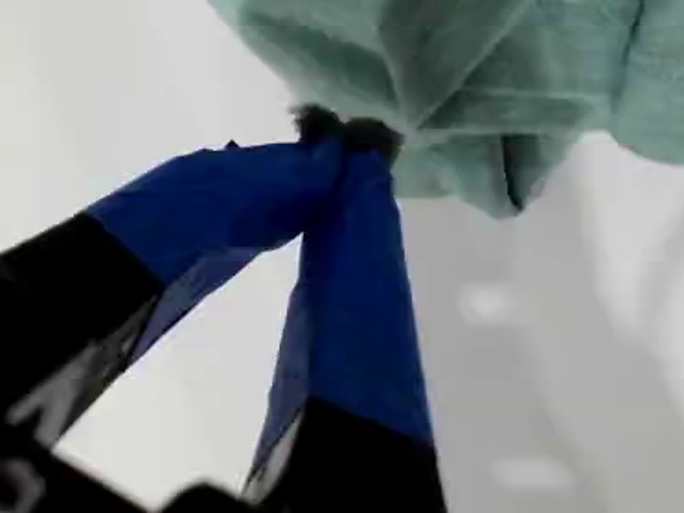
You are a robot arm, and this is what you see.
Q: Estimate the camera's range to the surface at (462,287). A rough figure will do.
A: 222mm
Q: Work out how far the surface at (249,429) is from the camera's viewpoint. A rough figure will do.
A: 267mm
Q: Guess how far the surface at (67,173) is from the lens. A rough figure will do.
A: 259mm
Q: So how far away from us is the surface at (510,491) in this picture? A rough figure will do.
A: 240mm
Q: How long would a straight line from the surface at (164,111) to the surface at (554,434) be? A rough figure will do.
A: 130mm
